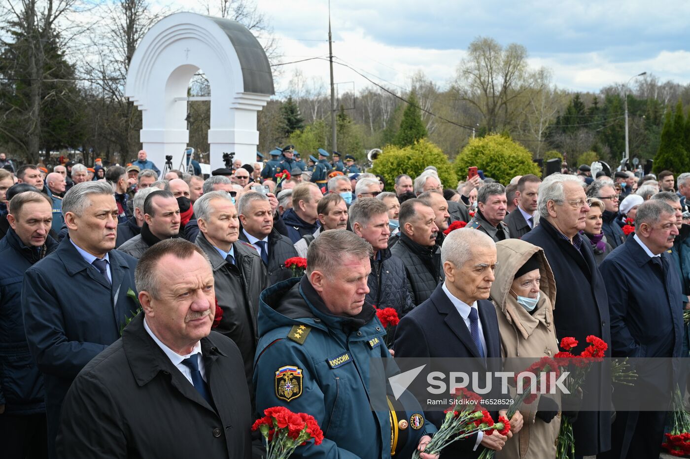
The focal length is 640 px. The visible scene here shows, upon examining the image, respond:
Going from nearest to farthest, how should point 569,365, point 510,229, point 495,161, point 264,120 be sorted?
1. point 569,365
2. point 510,229
3. point 495,161
4. point 264,120

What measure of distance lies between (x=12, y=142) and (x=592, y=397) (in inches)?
1357

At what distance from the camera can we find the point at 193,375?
2650 millimetres

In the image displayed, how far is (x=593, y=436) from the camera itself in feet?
15.2

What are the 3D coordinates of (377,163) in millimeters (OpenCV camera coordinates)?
(944, -1889, 18562)

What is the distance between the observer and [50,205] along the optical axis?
15.4 feet

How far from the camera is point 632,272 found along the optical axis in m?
5.45

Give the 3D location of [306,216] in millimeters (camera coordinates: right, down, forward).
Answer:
(-419, -141, 7070)

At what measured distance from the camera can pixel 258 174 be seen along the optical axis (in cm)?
1461

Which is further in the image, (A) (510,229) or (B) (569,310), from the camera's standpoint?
(A) (510,229)

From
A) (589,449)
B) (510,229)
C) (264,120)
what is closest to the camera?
(589,449)

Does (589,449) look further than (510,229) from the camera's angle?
No

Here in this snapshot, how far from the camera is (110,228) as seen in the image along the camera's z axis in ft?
13.1

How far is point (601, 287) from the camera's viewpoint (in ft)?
16.4

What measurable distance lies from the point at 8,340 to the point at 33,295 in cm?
92

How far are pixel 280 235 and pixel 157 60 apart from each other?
11.0m

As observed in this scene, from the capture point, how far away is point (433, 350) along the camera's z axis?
3.72m

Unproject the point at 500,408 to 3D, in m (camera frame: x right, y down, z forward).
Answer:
(0.87, 1.01, 3.62)

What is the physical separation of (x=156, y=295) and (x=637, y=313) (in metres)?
4.29

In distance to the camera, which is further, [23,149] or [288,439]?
[23,149]

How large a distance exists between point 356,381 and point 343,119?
47.7 metres

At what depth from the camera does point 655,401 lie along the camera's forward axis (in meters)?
5.43

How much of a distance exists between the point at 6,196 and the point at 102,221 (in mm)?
3622
